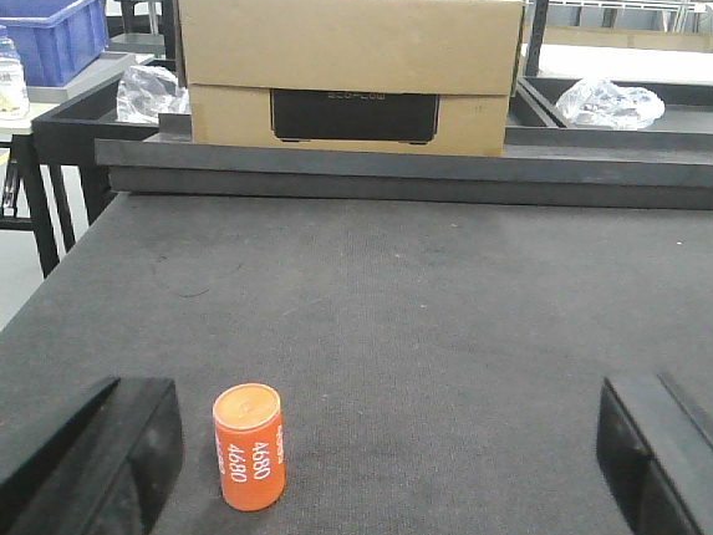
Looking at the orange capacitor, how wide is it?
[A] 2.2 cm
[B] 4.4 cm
B
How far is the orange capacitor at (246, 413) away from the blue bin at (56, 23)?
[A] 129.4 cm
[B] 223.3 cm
A
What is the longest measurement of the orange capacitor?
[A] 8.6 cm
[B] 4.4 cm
A
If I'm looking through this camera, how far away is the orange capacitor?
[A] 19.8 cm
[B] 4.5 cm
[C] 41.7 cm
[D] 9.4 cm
C
